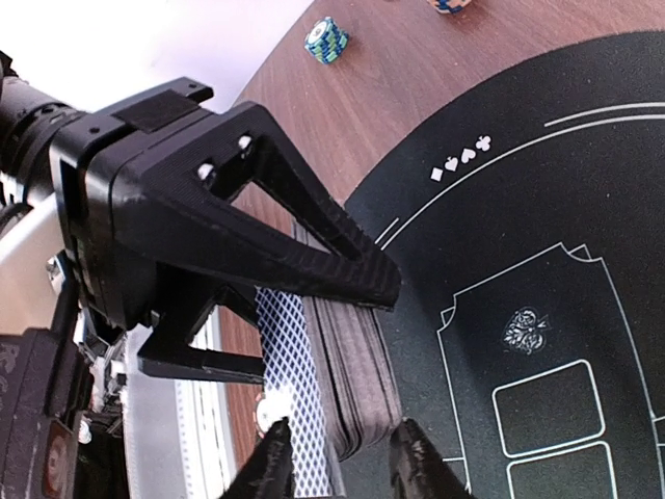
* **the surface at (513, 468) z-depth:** 11.9 cm
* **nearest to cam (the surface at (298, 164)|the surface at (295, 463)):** the surface at (295, 463)
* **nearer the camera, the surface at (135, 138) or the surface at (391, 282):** the surface at (135, 138)
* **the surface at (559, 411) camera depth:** 11.3 cm
